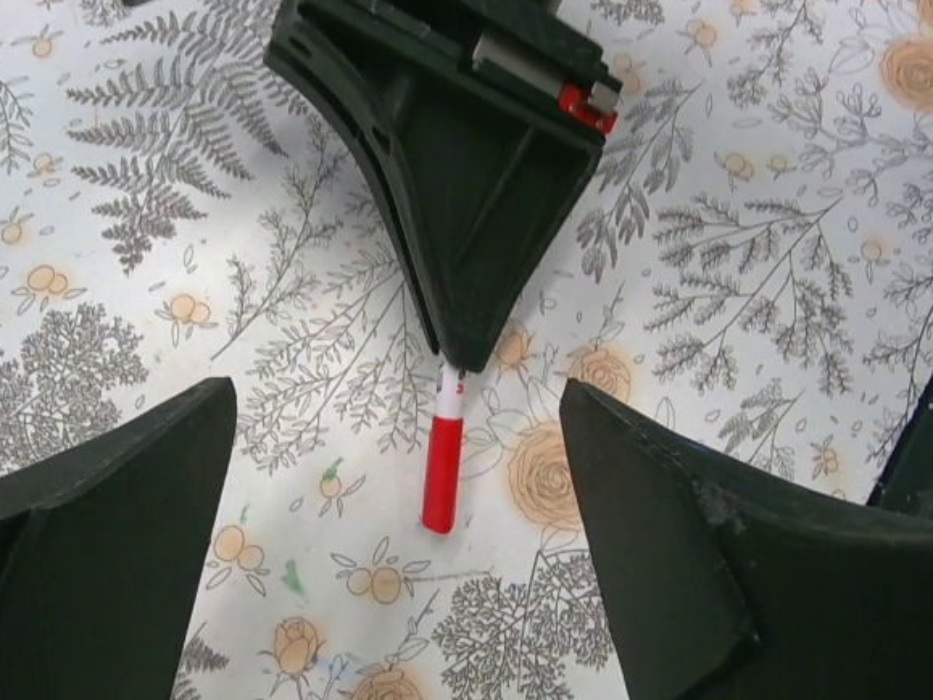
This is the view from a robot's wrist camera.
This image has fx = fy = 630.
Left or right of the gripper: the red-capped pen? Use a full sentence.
To center on the red-capped pen, the arm must translate right.
